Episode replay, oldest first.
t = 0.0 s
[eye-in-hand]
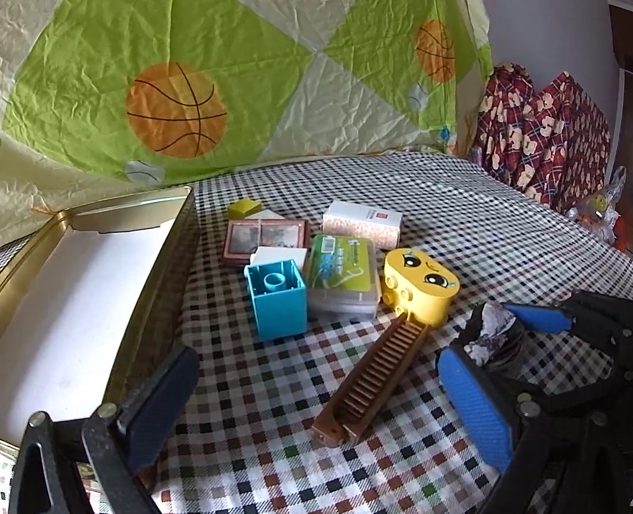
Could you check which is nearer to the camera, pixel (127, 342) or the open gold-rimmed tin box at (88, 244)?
pixel (127, 342)

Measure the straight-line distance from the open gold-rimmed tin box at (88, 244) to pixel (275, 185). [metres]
~0.276 m

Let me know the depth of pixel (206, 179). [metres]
~0.462 m

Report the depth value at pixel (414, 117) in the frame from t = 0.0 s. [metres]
~0.560 m

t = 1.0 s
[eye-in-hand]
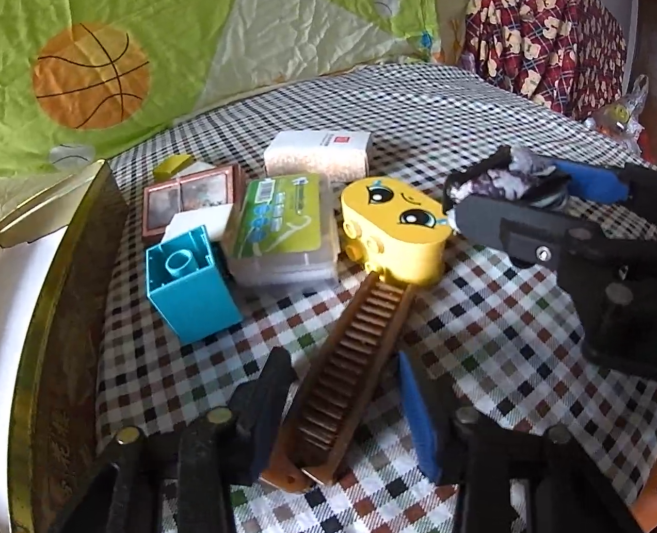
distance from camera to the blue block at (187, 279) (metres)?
~0.114 m

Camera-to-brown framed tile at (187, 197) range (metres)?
~0.185 m

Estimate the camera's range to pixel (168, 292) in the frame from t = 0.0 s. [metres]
~0.179 m

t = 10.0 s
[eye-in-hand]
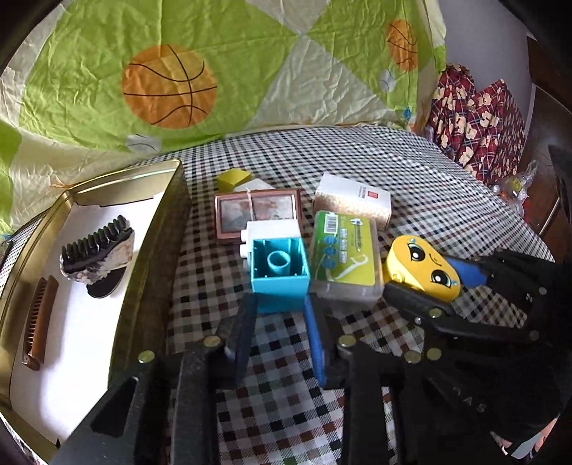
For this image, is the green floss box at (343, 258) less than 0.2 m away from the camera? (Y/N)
Y

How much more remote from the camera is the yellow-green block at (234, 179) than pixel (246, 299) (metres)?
~0.112 m

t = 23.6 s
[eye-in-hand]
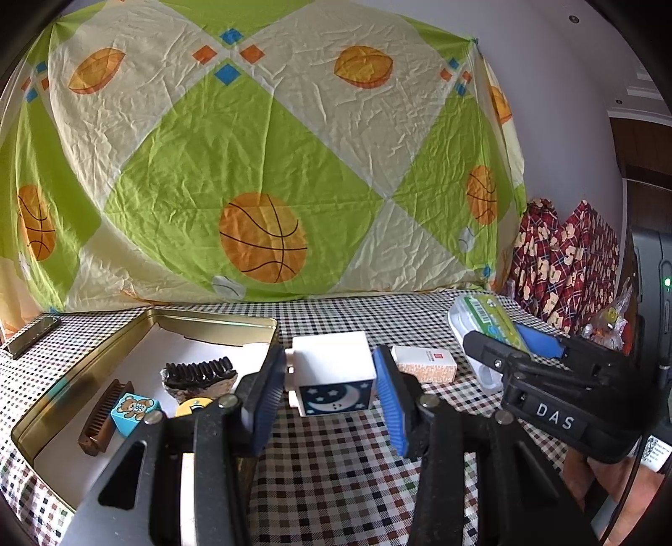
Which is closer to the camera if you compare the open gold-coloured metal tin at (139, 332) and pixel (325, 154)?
the open gold-coloured metal tin at (139, 332)

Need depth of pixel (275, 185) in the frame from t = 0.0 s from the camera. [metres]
~0.422 m

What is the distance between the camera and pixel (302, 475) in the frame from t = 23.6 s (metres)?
~0.156 m

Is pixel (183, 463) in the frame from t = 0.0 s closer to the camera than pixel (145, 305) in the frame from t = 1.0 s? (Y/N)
Y

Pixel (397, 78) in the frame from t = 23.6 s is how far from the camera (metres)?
~0.406 m

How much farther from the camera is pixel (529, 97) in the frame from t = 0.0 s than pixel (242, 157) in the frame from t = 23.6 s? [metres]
0.253 m

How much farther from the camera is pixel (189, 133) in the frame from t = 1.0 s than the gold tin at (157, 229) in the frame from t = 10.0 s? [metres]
0.209 m

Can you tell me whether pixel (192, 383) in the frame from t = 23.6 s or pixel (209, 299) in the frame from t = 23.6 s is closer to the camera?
pixel (192, 383) in the frame from t = 23.6 s

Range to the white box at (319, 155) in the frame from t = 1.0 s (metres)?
~0.214 m

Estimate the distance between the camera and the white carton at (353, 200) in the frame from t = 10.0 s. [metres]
~0.194 m

